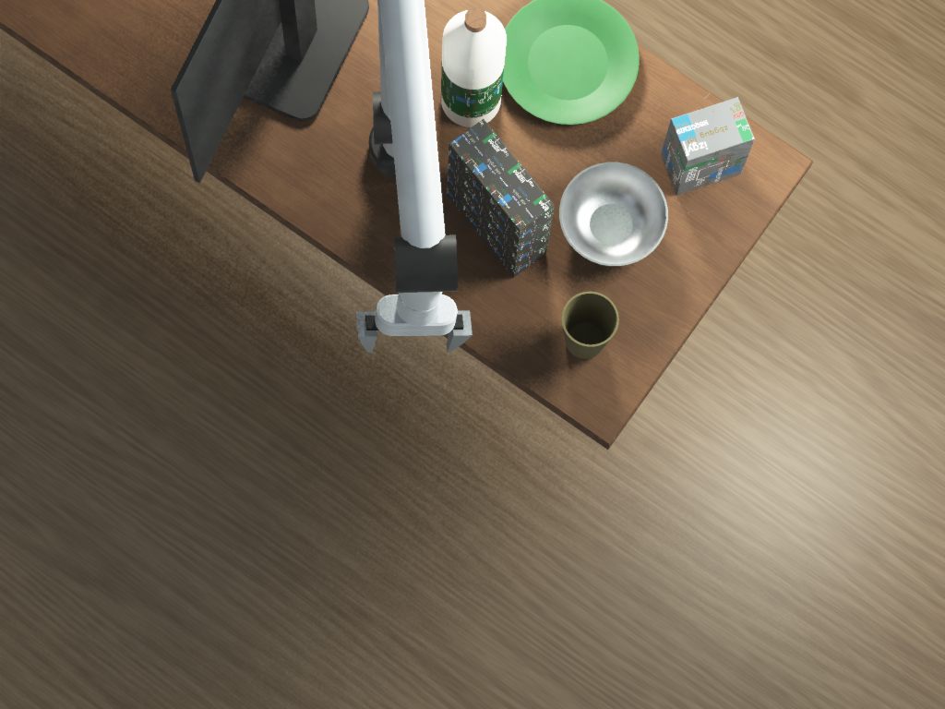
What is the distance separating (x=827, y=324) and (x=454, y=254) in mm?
1329

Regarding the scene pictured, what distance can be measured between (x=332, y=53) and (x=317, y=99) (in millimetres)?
75

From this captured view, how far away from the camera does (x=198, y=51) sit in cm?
318.9

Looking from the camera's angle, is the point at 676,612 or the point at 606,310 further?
the point at 676,612

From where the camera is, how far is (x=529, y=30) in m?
3.715

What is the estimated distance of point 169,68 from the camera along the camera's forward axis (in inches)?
145.61

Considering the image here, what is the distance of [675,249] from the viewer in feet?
11.959

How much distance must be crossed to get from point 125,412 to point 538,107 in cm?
106.8

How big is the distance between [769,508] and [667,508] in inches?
6.86

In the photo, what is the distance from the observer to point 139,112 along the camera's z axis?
3680 millimetres

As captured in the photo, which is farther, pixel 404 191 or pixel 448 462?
pixel 448 462

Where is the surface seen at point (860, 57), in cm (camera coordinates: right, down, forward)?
(69.8, -53.3, 454.3)

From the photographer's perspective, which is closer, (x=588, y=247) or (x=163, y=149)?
(x=588, y=247)

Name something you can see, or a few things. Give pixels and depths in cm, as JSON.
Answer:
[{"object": "bottle", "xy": [472, 66], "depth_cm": 345.7}, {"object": "bowl", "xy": [613, 214], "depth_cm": 365.2}]

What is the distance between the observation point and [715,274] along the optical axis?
3.637 m

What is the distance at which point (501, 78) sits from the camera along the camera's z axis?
3.570 m

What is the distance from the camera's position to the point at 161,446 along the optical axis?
4335 mm

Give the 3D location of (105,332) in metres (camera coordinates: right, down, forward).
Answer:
(-0.636, -0.038, 4.384)
